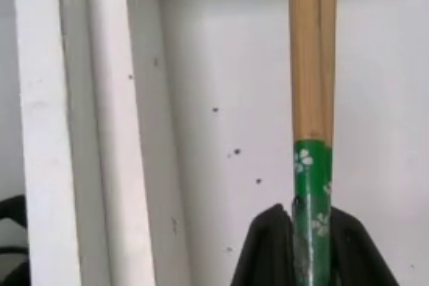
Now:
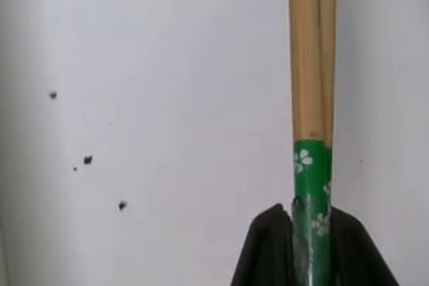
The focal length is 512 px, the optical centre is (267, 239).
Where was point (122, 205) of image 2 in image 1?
[258, 181]
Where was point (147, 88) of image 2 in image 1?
[275, 107]
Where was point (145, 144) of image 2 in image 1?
[274, 142]
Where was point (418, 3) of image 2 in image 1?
out of view
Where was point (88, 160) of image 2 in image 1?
[237, 151]
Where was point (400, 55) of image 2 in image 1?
out of view
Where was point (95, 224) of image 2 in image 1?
[241, 190]
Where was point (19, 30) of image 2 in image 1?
[193, 67]
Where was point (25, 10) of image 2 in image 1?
[197, 55]
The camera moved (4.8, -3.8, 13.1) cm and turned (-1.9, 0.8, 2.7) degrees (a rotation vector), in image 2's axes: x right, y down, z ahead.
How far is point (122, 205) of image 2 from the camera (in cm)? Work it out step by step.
In image 1: (258, 181)
Lens distortion: small
Without the rotation = (258, 181) rotated by (1.9, -0.8, -2.7) degrees = (248, 164)
Shift in x = 248 - 122 = 126 px
Pixels from centre = 248 - 267 = -19 px
Depth = (focal length * move right - pixels from centre * move ahead) / shift = (512 * 4.8 - (-19) * 13.1) / 126 = (2457.6 - (-248.9)) / 126 = 2706.5 / 126 = 21.5 cm
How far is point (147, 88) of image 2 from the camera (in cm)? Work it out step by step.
In image 1: (275, 107)
Lens distortion: small
Without the rotation = (275, 107) rotated by (1.9, -0.8, -2.7) degrees = (261, 89)
Shift in x = 261 - 147 = 114 px
Pixels from centre = 261 - 267 = -6 px
Depth = (focal length * move right - pixels from centre * move ahead) / shift = (512 * 4.8 - (-6) * 13.1) / 114 = (2457.6 - (-78.6)) / 114 = 2536.2 / 114 = 22.2 cm
